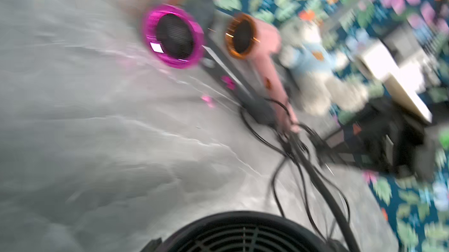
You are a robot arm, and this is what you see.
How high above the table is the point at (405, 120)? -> It's 0.20 m up.
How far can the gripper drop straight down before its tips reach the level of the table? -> The drop is 0.14 m.
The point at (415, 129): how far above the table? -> Its height is 0.20 m.
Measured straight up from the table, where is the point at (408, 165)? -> Its height is 0.18 m.
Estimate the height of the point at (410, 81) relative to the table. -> Its height is 0.22 m.
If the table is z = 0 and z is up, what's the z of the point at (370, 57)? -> Its height is 0.20 m.
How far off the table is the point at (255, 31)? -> Its height is 0.07 m.
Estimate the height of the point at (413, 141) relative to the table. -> Its height is 0.20 m.
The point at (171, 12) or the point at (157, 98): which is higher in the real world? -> The point at (171, 12) is higher.
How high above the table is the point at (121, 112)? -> It's 0.00 m up.
